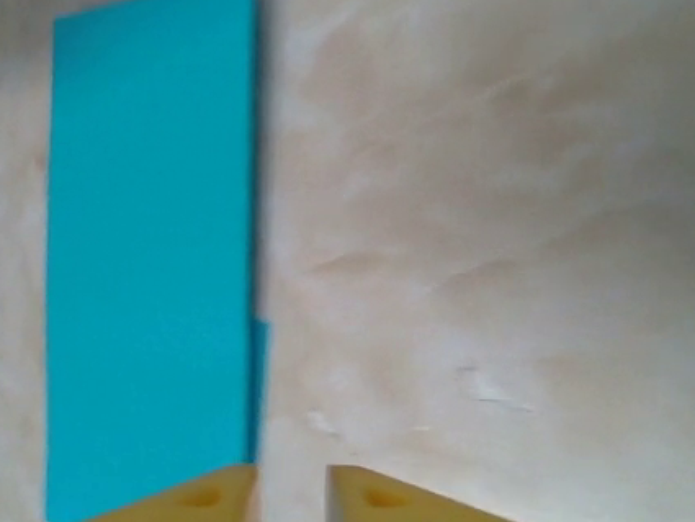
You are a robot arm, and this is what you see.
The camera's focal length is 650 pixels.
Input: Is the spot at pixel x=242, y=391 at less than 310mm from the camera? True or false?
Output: True
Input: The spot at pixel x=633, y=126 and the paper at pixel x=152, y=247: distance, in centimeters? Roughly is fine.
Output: About 15cm
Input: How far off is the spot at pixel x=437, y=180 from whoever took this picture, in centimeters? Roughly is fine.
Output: About 16cm
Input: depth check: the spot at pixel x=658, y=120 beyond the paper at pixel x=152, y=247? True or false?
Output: False
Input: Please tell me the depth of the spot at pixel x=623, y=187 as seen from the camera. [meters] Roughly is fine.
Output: About 0.14m
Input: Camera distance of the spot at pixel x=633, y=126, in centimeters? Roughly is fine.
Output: About 13cm
